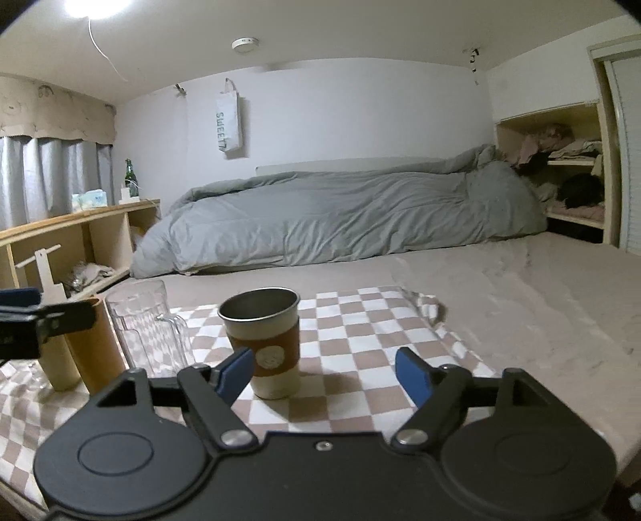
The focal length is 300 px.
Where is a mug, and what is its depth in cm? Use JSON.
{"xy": [270, 317], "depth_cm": 26.4}
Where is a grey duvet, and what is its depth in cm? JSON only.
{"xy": [290, 217], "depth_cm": 115.8}
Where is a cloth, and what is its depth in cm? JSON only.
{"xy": [83, 169], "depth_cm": 105.6}
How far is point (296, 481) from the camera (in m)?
0.04
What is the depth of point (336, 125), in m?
1.39
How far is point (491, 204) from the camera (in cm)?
117.1
